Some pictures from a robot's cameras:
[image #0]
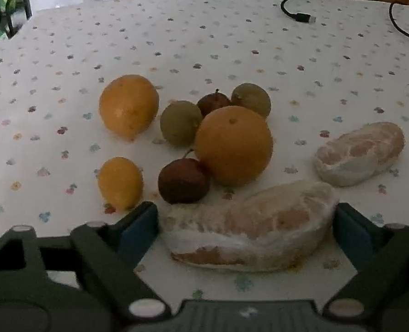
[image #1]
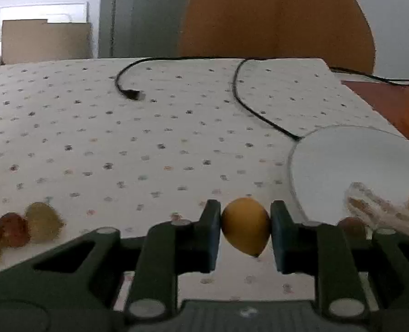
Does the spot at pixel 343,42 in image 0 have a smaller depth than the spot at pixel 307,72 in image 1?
yes
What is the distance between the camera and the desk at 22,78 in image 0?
28 centimetres
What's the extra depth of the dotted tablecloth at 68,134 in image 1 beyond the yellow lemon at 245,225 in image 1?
18 centimetres
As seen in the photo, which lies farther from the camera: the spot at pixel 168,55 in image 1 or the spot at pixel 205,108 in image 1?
the spot at pixel 168,55 in image 1
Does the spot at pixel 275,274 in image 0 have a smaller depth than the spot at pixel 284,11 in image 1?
yes
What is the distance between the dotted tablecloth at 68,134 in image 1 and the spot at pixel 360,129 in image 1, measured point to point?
30 centimetres
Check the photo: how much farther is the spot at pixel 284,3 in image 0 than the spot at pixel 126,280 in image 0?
32 centimetres
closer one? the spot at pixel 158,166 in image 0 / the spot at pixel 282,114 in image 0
the spot at pixel 158,166 in image 0
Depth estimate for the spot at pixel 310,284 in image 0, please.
14 centimetres
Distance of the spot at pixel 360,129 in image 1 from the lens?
32 centimetres
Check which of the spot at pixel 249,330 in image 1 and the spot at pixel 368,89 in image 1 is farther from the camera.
the spot at pixel 368,89 in image 1
